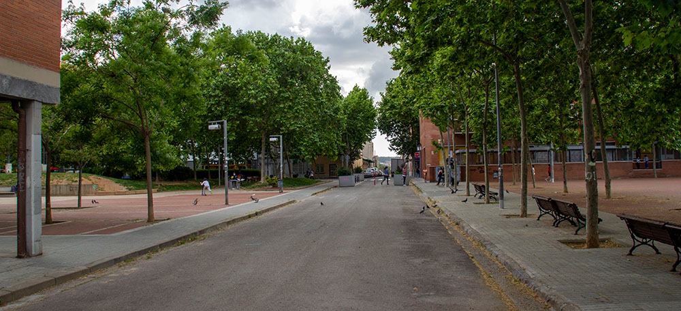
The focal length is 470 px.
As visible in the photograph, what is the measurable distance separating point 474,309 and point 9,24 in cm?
887

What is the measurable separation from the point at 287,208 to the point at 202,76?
320 inches

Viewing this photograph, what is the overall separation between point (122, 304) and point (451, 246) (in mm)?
6456

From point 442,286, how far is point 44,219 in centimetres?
1592

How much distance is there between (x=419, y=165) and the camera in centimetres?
7138

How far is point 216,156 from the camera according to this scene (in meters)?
47.1

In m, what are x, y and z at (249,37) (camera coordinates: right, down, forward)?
(-7.49, -9.73, 38.41)

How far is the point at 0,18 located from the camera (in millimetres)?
8008

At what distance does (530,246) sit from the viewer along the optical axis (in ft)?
28.9

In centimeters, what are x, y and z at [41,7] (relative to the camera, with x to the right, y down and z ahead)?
(-567, -280, 885)

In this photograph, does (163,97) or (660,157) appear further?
(660,157)

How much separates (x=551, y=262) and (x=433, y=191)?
24.3 metres

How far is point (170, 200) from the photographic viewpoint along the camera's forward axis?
2750 centimetres

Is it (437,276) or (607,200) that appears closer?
(437,276)

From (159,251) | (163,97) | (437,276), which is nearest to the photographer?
(437,276)

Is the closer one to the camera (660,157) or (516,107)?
(516,107)

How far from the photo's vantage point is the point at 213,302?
5582 mm

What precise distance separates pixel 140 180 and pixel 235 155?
996cm

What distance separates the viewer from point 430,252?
8.96m

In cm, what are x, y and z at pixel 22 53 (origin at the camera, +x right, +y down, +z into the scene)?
(-576, -185, 845)

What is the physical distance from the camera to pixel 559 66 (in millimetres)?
15055

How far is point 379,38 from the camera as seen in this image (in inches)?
532

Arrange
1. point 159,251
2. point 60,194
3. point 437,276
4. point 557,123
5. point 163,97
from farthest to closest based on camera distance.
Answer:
point 60,194
point 557,123
point 163,97
point 159,251
point 437,276
